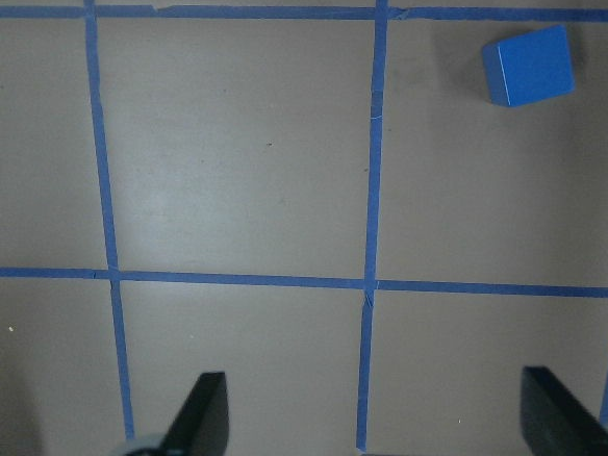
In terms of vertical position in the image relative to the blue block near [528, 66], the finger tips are further down.
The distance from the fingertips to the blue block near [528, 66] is 28.1 cm.
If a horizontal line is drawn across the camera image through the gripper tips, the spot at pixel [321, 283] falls above it.
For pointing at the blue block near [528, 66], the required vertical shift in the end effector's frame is up.
